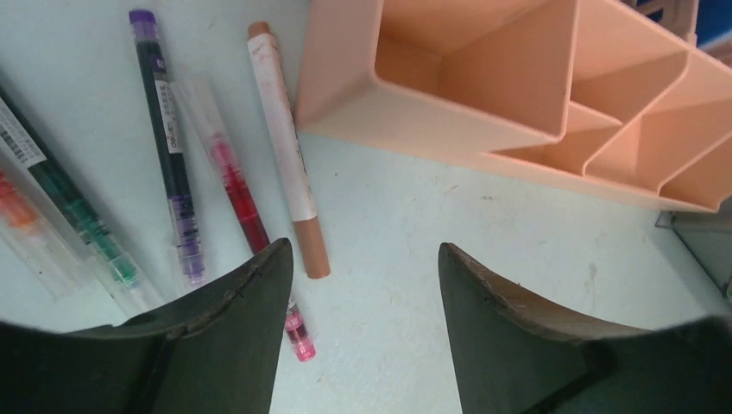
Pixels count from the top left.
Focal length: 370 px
### Estimate the camera's range to point (x=230, y=279). [millimetres] Just the number.
106

### Okay, point (x=232, y=166) versus point (x=686, y=299): which one's closer to the camera?
point (x=232, y=166)

### What depth does the camera see point (x=476, y=391) at in millimetres? Just the number.
99

### Point (x=411, y=168) — depth in millimetres? Just the number.
213

### What distance is point (x=236, y=21) from the camera at in millimetres? Just the number.
169

